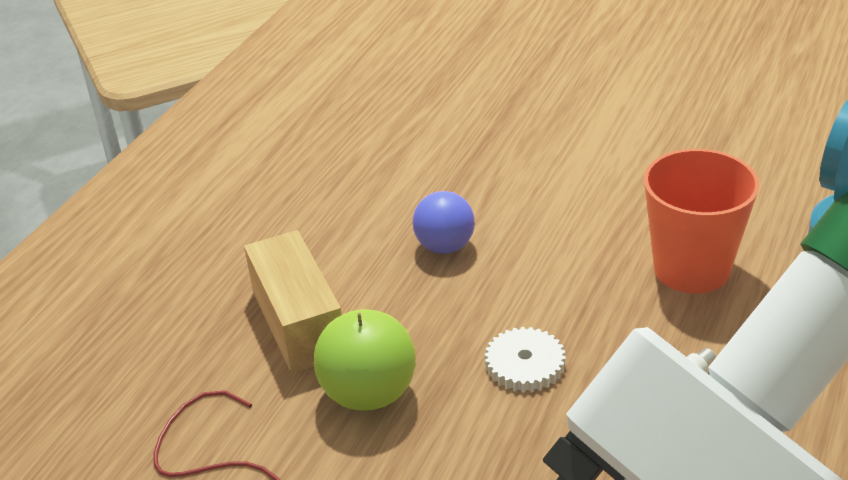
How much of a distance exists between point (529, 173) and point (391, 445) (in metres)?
0.327

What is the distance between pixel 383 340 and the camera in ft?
2.599

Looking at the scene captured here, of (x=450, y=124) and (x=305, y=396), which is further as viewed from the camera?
(x=450, y=124)

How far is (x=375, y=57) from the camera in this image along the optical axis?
1.208 meters

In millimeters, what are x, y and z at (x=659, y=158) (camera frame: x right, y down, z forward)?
(178, -61, 895)

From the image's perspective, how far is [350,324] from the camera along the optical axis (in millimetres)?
801

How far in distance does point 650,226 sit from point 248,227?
0.335 metres

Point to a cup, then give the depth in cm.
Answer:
(691, 236), 85.7 cm

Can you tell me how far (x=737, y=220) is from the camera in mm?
851

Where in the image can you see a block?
[291,295]

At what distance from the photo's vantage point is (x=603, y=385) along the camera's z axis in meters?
0.575

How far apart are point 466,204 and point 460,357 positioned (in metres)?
0.136

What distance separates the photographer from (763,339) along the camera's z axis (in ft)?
1.827

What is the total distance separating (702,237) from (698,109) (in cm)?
27.5

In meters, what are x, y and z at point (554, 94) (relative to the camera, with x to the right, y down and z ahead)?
(0.125, -0.139, 1.133)

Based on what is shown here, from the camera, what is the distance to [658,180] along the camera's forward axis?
900mm

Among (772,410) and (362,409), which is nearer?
(772,410)

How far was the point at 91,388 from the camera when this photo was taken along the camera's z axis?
859 mm

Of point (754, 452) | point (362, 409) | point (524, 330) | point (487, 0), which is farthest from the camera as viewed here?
point (487, 0)
